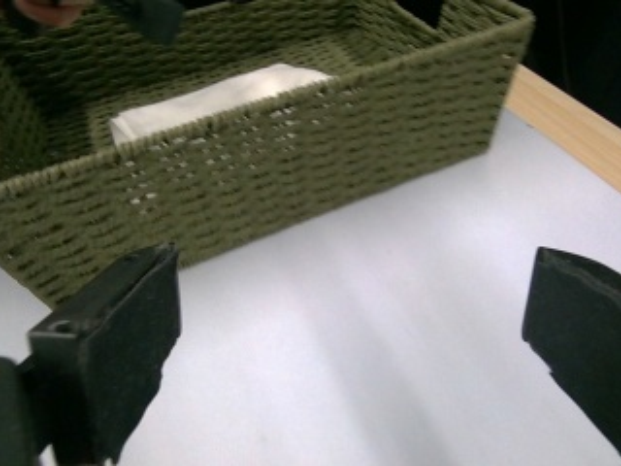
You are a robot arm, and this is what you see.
<question>Need the farther of the cloth at x=220, y=96 and the basket at x=288, y=166 from the camera.</question>
<answer>The cloth.</answer>
<question>Estimate the distance that separates the cloth at x=220, y=96 and the basket at x=288, y=166. Give it in cm. Roughly is fine.</question>
<answer>~17 centimetres.</answer>
<question>What distance separates the spot at x=387, y=247 from the camera (cm)? Roughly is fine.</question>
<answer>~32 centimetres.</answer>
<question>how far past the spot at x=505, y=428 is the spot at x=488, y=131, depth-wise
Give it in cm. Roughly is fine.</question>
<answer>~12 centimetres.</answer>
<question>is the spot at x=470, y=284 further away than 20 centimetres from cam</question>
<answer>Yep.</answer>
<question>The spot at x=476, y=154 vs the spot at x=198, y=416: is the first one farther from the camera?</question>
<answer>Yep.</answer>
<question>depth from camera for the spot at x=410, y=299
Give it in cm. Roughly is fine.</question>
<answer>~29 centimetres.</answer>
